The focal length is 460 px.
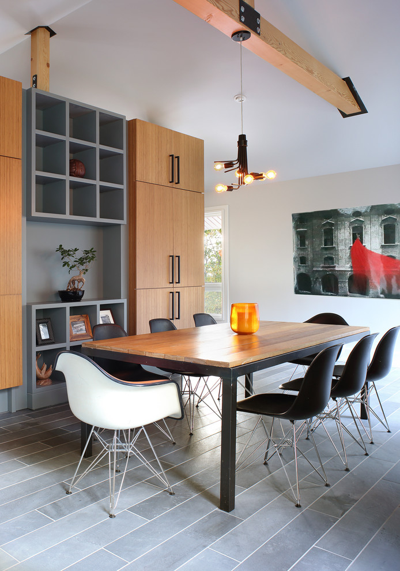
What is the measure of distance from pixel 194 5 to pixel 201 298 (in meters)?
3.20

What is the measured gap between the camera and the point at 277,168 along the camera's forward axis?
22.2ft

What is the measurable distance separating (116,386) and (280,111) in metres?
4.38

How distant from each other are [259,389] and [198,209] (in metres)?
2.19

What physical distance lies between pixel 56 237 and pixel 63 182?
645 millimetres

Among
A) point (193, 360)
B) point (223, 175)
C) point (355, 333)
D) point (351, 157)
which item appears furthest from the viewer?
point (223, 175)

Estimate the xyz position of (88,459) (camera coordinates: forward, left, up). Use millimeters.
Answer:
(2848, 690, -1074)

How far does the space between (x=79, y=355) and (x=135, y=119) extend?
3.38 meters

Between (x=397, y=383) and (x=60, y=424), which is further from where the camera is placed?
(x=397, y=383)

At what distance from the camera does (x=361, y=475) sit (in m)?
2.67

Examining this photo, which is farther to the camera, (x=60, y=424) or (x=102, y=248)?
(x=102, y=248)

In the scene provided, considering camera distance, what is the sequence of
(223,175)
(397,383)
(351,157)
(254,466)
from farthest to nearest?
(223,175)
(351,157)
(397,383)
(254,466)

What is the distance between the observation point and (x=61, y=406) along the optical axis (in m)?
4.12

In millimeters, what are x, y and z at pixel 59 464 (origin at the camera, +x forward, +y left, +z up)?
(2803, 854, -1085)

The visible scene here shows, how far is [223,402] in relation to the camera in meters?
2.26

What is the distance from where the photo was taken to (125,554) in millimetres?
1875

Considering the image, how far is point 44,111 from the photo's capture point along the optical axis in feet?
14.5

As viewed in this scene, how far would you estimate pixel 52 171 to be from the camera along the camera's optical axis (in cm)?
438

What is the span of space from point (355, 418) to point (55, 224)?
3.32 meters

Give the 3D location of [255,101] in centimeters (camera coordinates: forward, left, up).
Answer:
(534, -64, 213)

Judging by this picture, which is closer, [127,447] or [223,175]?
[127,447]

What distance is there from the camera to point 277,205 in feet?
23.4

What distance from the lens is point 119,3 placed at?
12.9 ft
